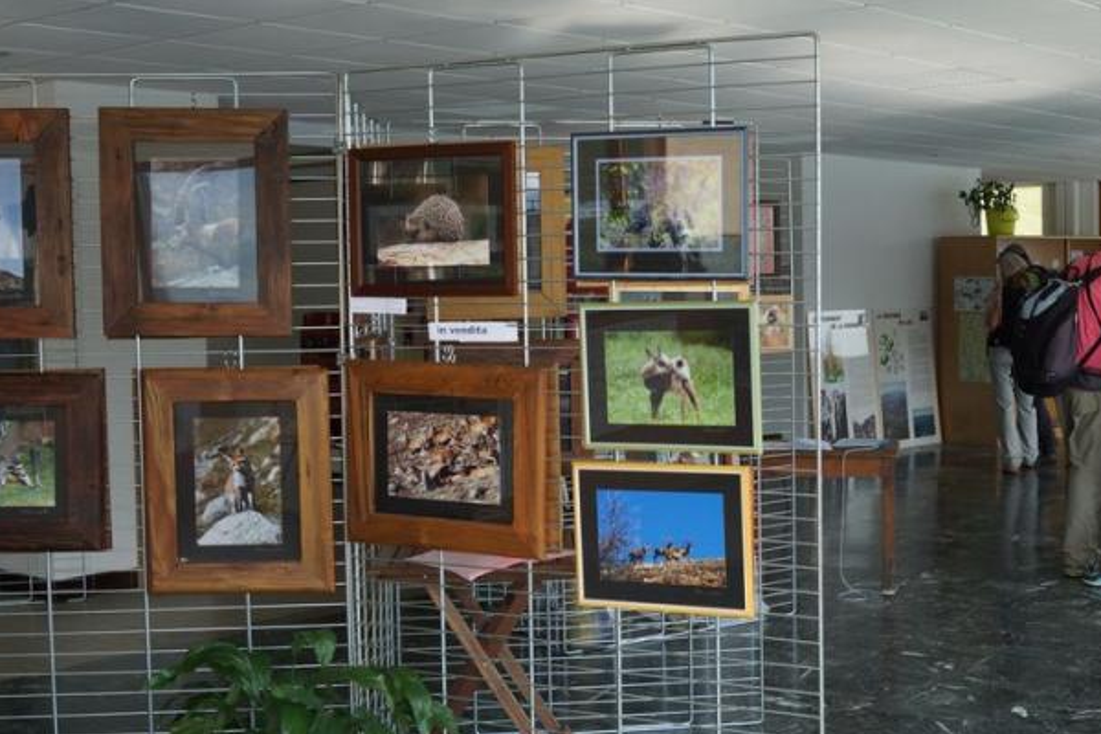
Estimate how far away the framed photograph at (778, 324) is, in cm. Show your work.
Edges: (774, 295), (779, 352)
Physical size ≈ 24.6 cm
Size in pixels = √((779 - 774)² + (352 - 295)²) = 57 px
Focal length ≈ 1420 px
Distance from the camera = focal length × physical size / size in pixels = 1420 × 24.6 / 57 = 612.8 cm
